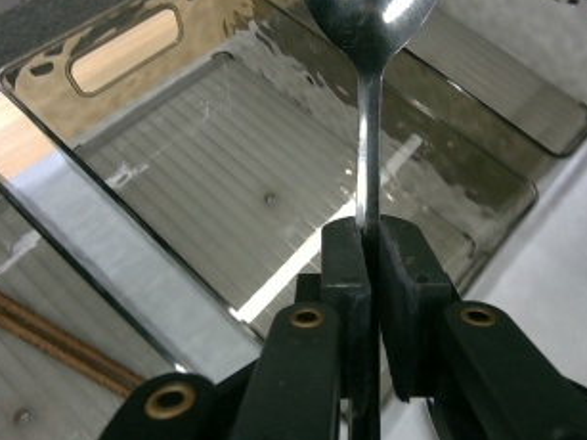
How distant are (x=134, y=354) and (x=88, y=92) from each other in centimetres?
17.1

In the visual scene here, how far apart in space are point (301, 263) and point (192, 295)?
70 mm

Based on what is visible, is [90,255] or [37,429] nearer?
[37,429]

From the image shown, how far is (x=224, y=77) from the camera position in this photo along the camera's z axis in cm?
33.7

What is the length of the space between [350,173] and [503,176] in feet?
0.361

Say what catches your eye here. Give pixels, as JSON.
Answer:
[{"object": "shiny steel spoon", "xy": [368, 108]}]

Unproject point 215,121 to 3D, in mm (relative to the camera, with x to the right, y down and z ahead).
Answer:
(-58, -74, 318)

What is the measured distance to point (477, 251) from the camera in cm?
25.6

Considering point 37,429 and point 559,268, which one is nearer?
point 37,429

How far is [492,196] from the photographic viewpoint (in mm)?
232

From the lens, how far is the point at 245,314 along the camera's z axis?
255 millimetres

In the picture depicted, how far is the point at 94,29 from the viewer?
260 mm

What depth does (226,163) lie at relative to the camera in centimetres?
30.2

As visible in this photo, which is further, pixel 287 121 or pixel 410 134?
pixel 287 121

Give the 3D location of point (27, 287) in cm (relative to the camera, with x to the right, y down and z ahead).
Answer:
(-15.8, 4.1, 26.3)

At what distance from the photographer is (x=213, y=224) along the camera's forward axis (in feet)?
0.923

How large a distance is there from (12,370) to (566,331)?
33.0cm

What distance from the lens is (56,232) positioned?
10.89 inches
